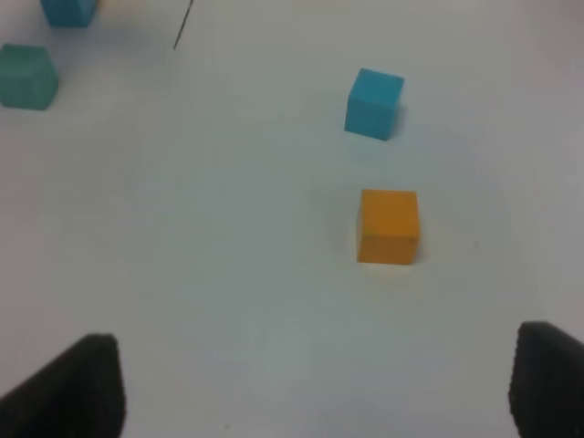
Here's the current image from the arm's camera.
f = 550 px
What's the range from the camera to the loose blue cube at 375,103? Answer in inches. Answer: 18.4
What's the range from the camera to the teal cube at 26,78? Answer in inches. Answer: 19.0
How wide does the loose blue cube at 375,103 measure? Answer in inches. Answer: 1.7
